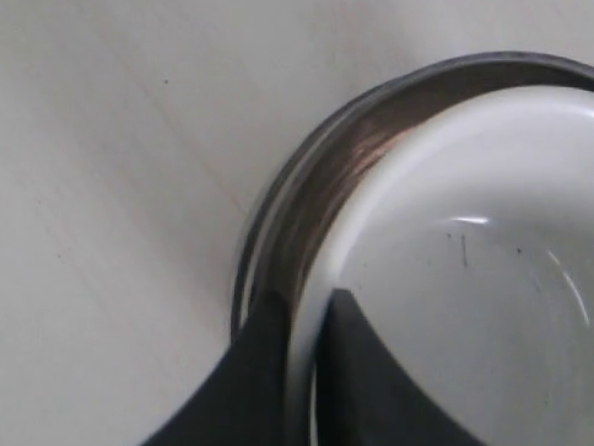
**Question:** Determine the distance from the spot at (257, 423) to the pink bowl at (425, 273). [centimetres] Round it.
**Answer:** no pink bowl in this image

